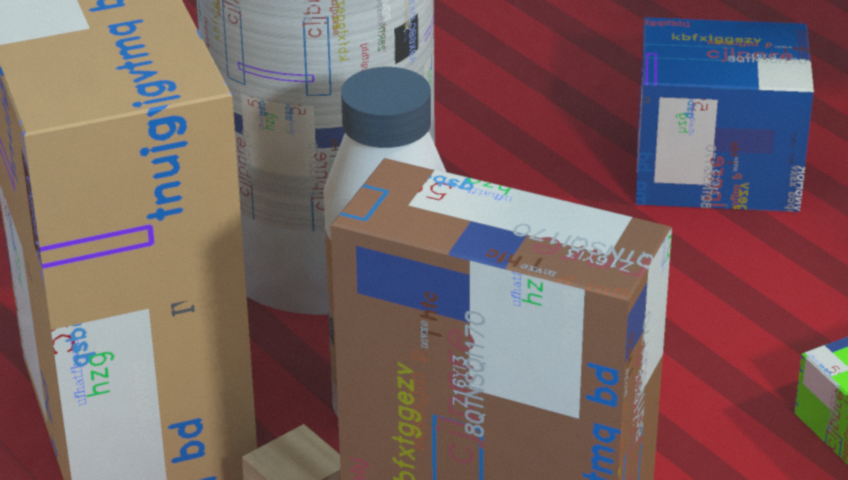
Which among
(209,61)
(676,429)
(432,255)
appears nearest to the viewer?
(432,255)

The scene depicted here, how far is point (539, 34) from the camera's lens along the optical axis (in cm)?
102.8

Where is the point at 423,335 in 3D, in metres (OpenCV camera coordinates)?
(0.000, 0.028, 0.644)

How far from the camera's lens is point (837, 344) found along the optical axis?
0.797 meters

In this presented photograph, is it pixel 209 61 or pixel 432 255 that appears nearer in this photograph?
pixel 432 255

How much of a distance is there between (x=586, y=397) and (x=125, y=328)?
0.174 m

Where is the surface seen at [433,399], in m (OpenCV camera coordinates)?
(0.003, 0.047, 0.657)

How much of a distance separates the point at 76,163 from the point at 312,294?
187mm

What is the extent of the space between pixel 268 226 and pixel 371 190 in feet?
0.653

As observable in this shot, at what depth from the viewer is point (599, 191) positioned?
926 millimetres

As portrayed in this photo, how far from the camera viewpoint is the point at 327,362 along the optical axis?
0.838 metres

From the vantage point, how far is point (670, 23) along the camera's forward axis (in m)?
0.919

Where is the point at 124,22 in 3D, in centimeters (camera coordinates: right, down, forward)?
(-9.8, -7.1, 72.6)

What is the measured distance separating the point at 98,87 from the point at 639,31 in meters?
0.394

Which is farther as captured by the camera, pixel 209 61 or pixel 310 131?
pixel 310 131

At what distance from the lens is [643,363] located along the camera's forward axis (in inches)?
25.20

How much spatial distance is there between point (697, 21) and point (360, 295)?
322mm

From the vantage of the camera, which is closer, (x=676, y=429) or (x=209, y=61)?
(x=209, y=61)

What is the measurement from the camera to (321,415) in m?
0.813

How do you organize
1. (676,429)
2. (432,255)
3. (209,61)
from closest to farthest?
1. (432,255)
2. (209,61)
3. (676,429)

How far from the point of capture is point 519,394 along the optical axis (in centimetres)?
64.2

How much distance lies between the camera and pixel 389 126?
0.731m

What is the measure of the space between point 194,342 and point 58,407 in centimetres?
5.2
